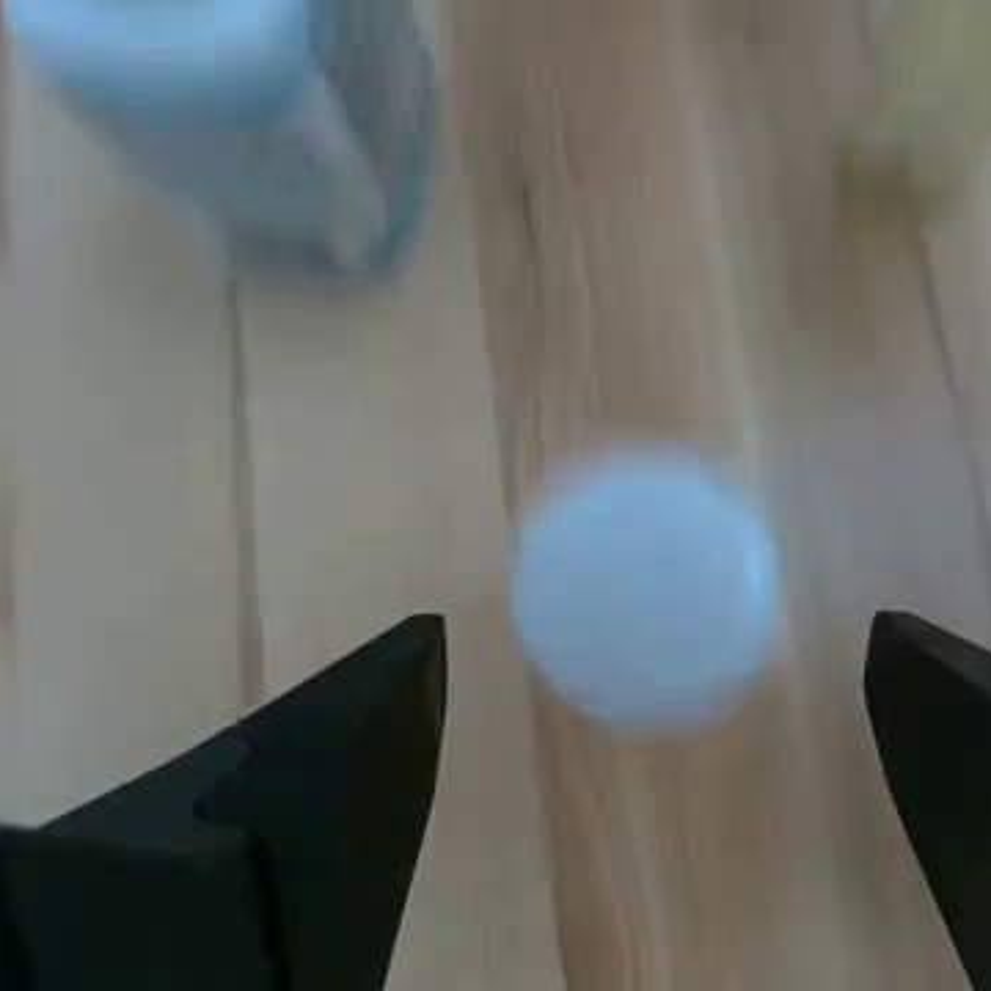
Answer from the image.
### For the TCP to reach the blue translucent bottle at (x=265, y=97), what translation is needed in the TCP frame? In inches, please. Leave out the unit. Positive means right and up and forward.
(-2.0, 2.5, 1.1)

